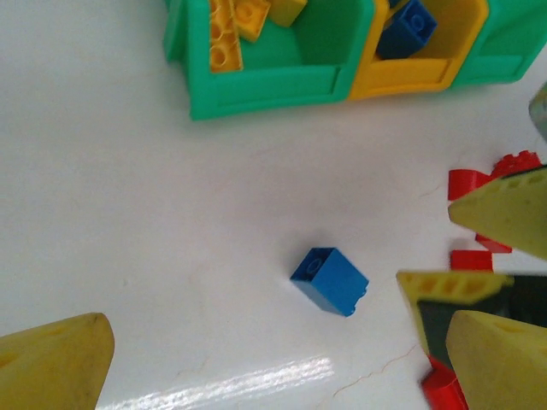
Prompt: Supposing the image were spun a quarter turn four times, would the blue brick at column 326, row 275 lie to the right or left of the yellow lego at column 225, row 53?
Response: right

Prompt: Moving leftward in the image from the yellow lego at column 225, row 53, is the gripper heading away from or toward the blue brick at column 326, row 275?
Response: away from

